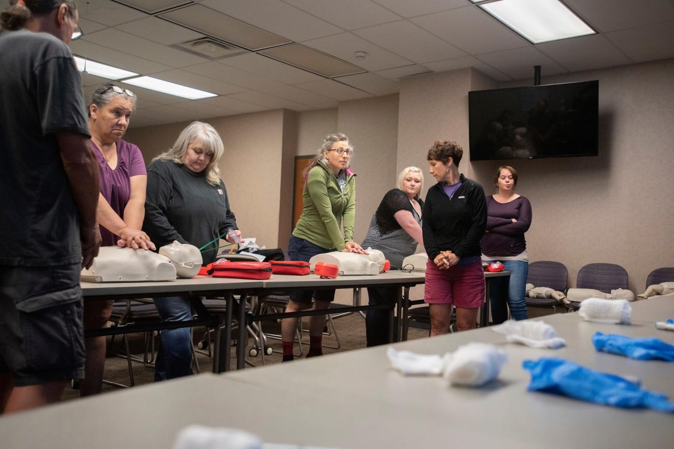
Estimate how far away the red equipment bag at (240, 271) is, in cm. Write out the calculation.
Edge pixels: (210, 269), (271, 271)
Actual size ≈ 26.4 cm
Size in the image = √((271 − 210)² + (271 − 269)²) = 61 px
Focal length ≈ 580 px
Depth = focal length × actual size / size in the image = 580 × 26.4 / 61 = 251.0 cm
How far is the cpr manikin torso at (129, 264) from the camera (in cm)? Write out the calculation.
Edge pixels: (81, 271), (176, 269)
Actual size ≈ 34.1 cm
Size in the image = √((176 − 81)² + (271 − 269)²) = 95 px
Depth = focal length × actual size / size in the image = 580 × 34.1 / 95 = 208.2 cm
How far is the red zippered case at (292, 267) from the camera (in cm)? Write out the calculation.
Edge pixels: (271, 267), (310, 269)
Actual size ≈ 19.7 cm
Size in the image = √((310 − 271)² + (269 − 267)²) = 39 px
Depth = focal length × actual size / size in the image = 580 × 19.7 / 39 = 293.0 cm
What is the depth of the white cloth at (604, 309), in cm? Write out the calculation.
Edge pixels: (578, 309), (631, 312)
Actual size ≈ 13.6 cm
Size in the image = √((631 − 578)² + (312 − 309)²) = 53 px
Depth = focal length × actual size / size in the image = 580 × 13.6 / 53 = 148.8 cm
